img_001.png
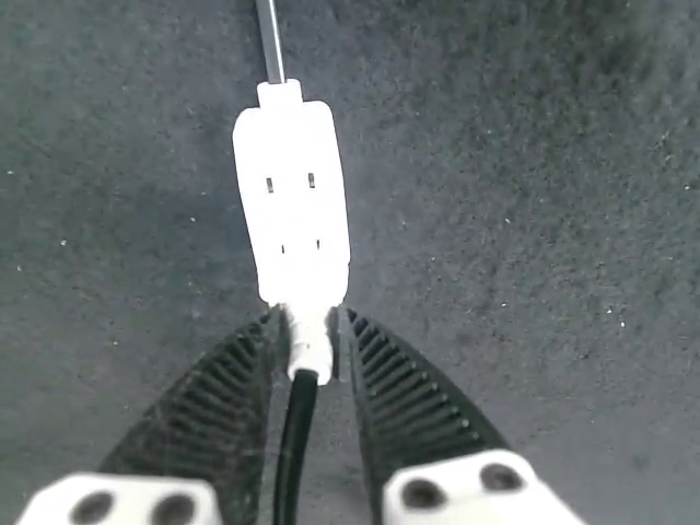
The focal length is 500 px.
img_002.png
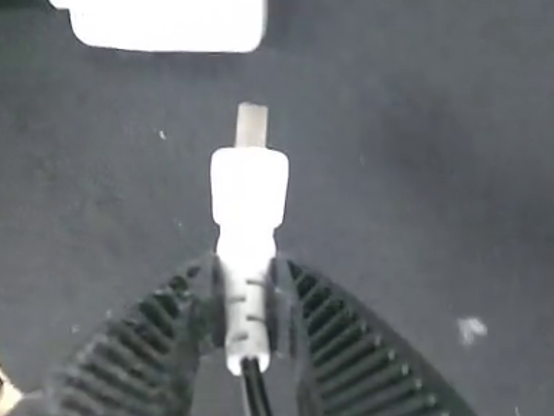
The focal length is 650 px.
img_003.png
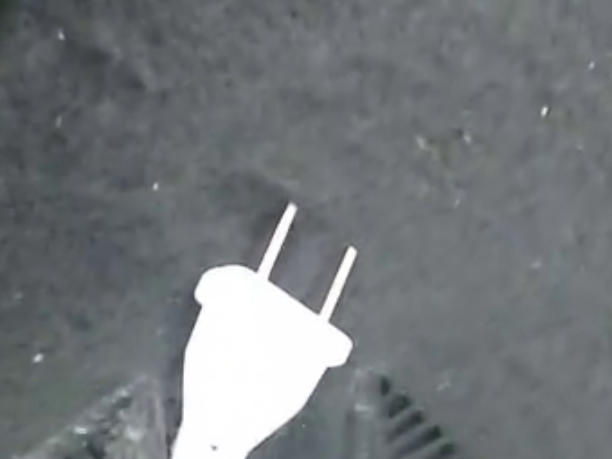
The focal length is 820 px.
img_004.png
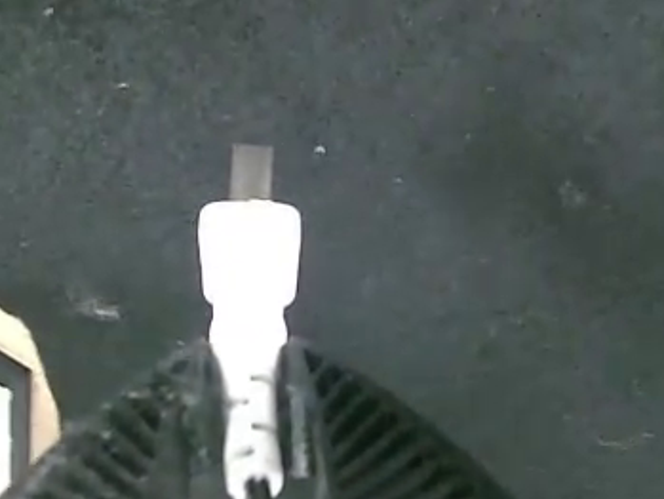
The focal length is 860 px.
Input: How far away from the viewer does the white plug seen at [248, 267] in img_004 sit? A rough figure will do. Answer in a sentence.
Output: In camera coordinates, the white plug seen at [248, 267] in img_004 has a depth of 13 centimetres.
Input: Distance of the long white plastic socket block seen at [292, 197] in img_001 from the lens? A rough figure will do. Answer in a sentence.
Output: The camera sees the long white plastic socket block seen at [292, 197] in img_001 at a depth of 14 centimetres.
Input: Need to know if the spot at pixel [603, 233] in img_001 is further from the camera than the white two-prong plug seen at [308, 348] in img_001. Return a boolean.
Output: true
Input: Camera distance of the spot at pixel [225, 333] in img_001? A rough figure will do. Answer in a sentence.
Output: The scene depth at the spot at pixel [225, 333] in img_001 is 19 centimetres.
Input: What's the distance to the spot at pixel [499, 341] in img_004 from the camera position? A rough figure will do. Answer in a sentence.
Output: The spot at pixel [499, 341] in img_004 appears at a camera distance of 22 centimetres.
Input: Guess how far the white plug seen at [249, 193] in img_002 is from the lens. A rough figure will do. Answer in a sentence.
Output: From the lens, the white plug seen at [249, 193] in img_002 is about 13 centimetres away.
